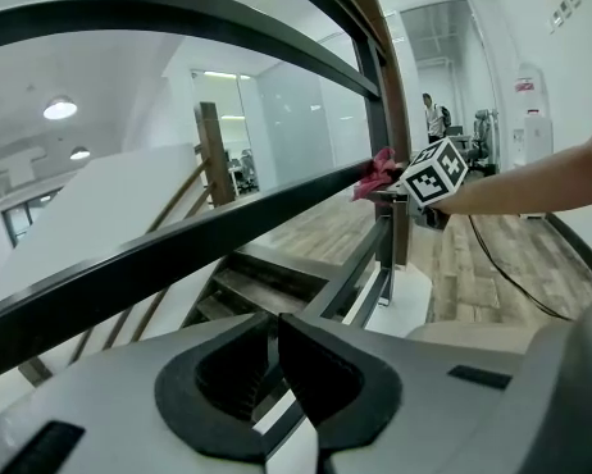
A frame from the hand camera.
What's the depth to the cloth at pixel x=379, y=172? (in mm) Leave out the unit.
380
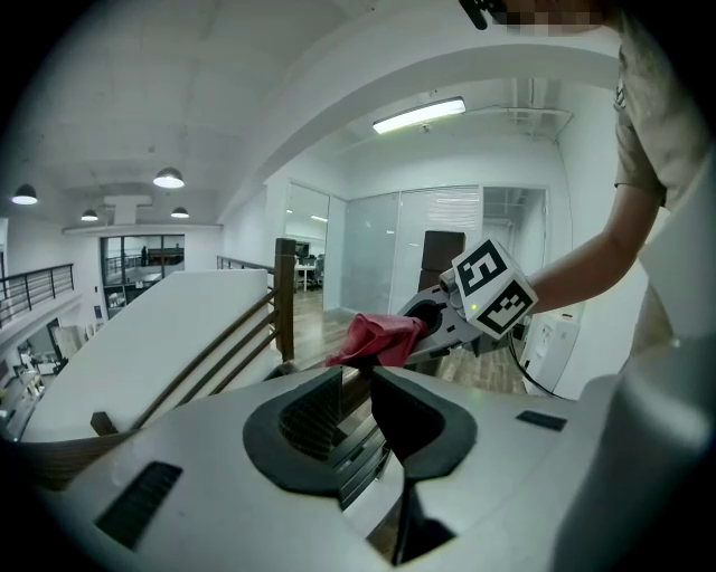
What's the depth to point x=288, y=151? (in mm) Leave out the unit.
1390
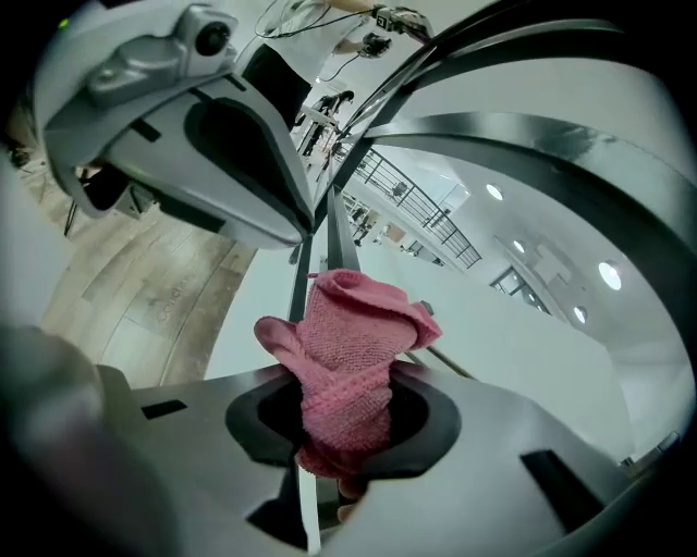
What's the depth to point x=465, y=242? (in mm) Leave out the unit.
6207
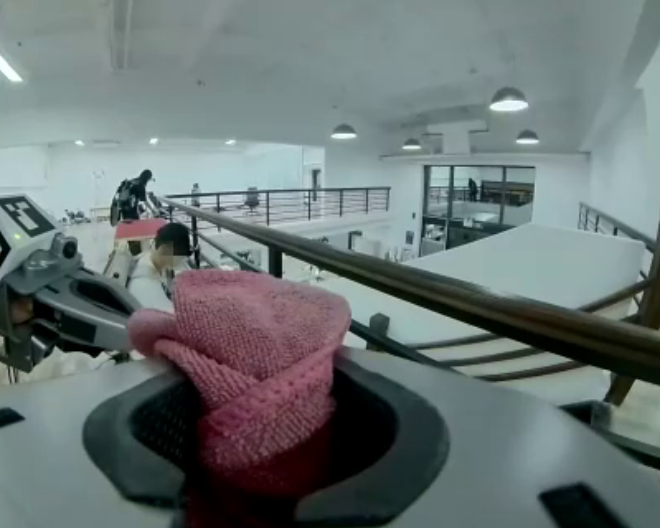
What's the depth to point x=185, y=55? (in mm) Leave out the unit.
2643
